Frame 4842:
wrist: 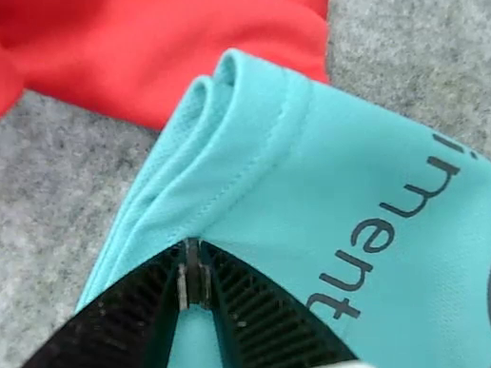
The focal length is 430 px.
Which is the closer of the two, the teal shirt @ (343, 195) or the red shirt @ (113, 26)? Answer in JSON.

{"value": "red shirt"}

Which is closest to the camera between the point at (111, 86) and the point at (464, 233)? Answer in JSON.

{"value": "point at (111, 86)"}

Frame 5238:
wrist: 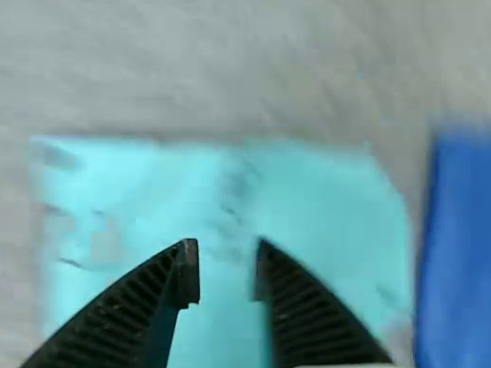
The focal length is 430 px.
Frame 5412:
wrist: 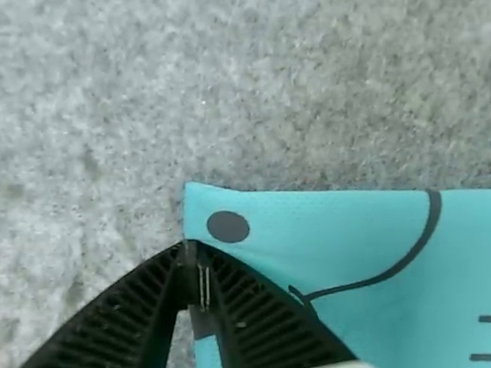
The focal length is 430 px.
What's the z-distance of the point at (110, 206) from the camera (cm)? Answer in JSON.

{"value_cm": 13.8}

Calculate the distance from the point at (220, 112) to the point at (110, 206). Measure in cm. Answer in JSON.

{"value_cm": 4.7}

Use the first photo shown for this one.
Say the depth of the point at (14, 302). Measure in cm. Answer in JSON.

{"value_cm": 12.6}

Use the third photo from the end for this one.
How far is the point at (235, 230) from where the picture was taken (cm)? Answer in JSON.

{"value_cm": 12.9}

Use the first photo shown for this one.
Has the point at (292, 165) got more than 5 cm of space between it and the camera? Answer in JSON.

{"value": true}

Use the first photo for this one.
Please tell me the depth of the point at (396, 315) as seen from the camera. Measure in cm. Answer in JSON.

{"value_cm": 13.5}

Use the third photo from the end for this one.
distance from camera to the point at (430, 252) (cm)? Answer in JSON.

{"value_cm": 13.3}

